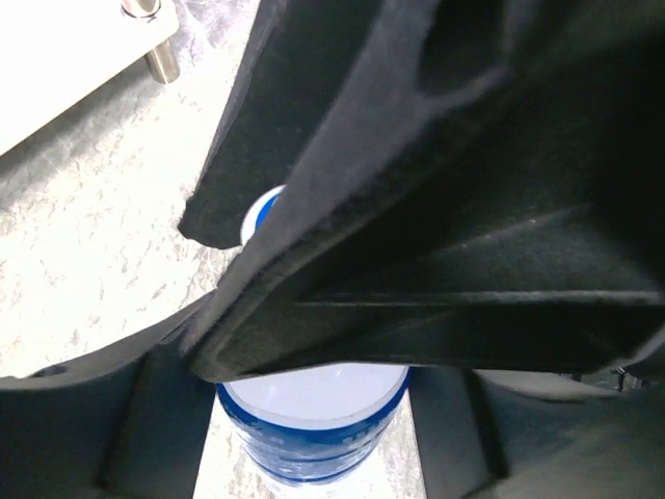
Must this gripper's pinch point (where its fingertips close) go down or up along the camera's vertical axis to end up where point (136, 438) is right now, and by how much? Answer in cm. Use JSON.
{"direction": "down", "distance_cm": 1.9}

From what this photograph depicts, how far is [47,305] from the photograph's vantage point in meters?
0.280

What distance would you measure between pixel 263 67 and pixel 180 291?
253 millimetres

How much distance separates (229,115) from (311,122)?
0.051 ft

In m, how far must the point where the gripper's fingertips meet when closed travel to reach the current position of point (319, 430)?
0.057

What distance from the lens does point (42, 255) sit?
290mm

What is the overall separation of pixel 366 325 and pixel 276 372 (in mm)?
23

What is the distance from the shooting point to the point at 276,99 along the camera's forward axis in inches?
2.92

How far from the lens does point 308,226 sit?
0.147 feet

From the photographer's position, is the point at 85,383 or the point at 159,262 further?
the point at 159,262

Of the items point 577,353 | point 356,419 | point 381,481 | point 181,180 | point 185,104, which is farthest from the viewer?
point 185,104

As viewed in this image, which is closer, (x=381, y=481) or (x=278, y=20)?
(x=278, y=20)

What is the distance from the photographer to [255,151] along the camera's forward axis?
0.083 meters

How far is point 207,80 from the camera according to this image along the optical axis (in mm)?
352

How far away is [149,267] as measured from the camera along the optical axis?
297 millimetres

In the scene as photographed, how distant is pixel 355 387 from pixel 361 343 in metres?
0.031

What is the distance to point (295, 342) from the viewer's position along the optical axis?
69 millimetres

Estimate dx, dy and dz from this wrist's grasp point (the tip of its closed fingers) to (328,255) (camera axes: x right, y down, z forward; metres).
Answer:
(0.006, -0.017, -0.101)

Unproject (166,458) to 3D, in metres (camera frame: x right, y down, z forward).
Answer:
(-0.038, 0.048, 0.094)

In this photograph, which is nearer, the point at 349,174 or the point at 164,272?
the point at 349,174

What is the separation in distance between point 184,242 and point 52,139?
13.7 centimetres

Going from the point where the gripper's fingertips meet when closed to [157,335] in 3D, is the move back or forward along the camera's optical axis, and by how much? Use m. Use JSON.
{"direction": "back", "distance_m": 0.051}

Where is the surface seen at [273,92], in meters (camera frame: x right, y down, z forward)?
(-0.010, -0.029, 0.073)

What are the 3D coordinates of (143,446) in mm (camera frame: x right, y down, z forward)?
(-38, 40, 82)

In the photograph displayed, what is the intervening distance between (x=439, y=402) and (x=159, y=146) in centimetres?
30.9

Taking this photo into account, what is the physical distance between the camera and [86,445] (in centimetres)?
6.3

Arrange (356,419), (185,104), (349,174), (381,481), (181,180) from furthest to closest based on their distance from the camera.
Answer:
(185,104) → (181,180) → (381,481) → (356,419) → (349,174)
